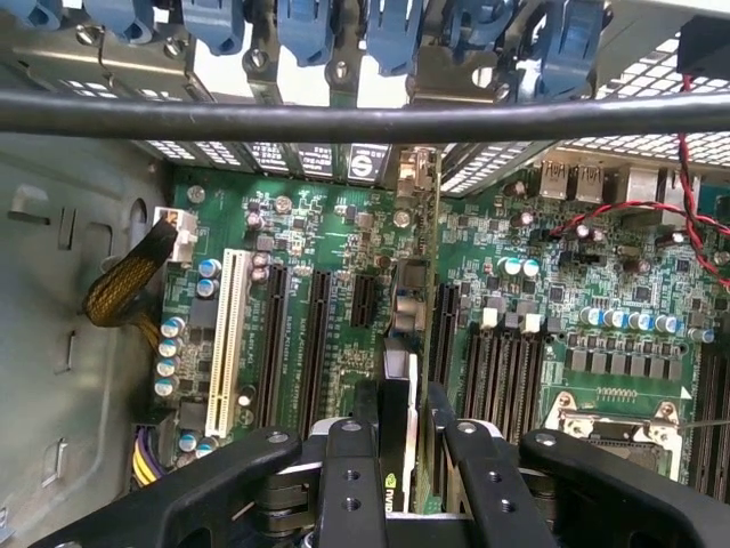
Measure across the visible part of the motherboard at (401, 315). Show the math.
Actual span ≈ 28.2 cm
Edges: (164, 307), (718, 327)
Apparent span = sqrt((718 - 164)^2 + (327 - 307)^2) = 554 px
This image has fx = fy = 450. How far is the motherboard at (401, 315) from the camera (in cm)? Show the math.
Distance = focal length * actual span / apparent span = 450 * 28.2 / 554 = 22.9 cm
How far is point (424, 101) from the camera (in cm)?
11.3
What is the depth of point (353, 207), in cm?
22.0
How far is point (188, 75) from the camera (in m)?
0.109
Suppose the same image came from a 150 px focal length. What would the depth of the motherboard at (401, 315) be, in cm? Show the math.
Distance = focal length * actual span / apparent span = 150 * 28.2 / 554 = 7.6 cm
